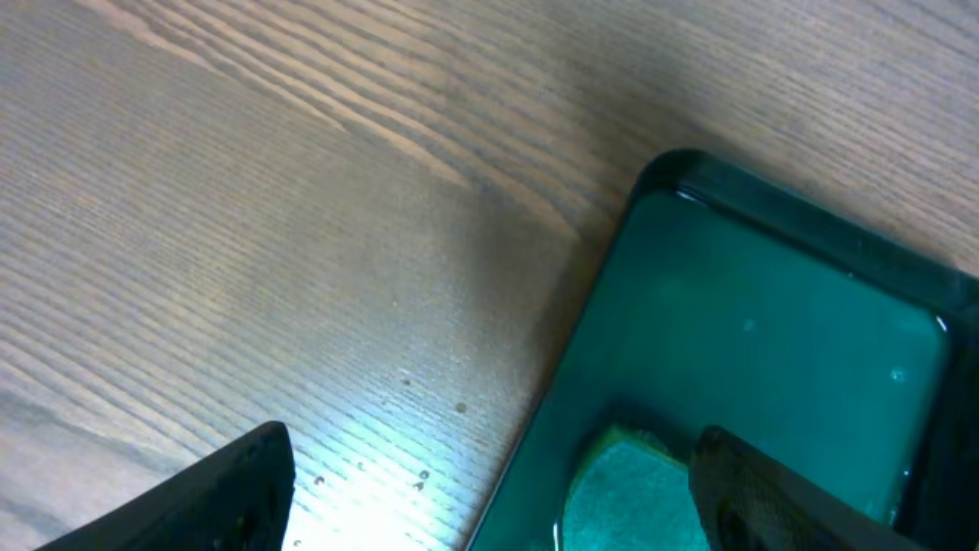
Query: Before approaching the green sponge at pixel (627,498), how far must I move horizontally and vertically to be lined up?
Result: Right by 2.3 in / down by 4.2 in
Query: How far apart are the fingertips and the rectangular dark green tray at pixel (765,352)?
Result: Approx. 8.1 in
Query: Give the along-axis distance from the fingertip plane to the green sponge at pixel (627,498).
Result: Approx. 3.1 in
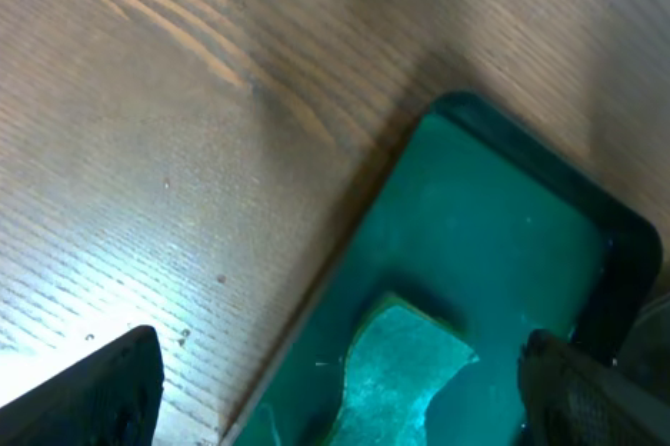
Query: Before approaching the green sponge at pixel (403,359), how far must I move horizontally and vertically to be lined up?
Result: Right by 1.4 in / down by 5.2 in
Query: How far apart are the fingertips and the green tray at pixel (509,203)?
Result: Approx. 9.7 in
Query: Give the along-axis distance from the fingertip plane to the green sponge at pixel (403,359).
Result: Approx. 4.9 in
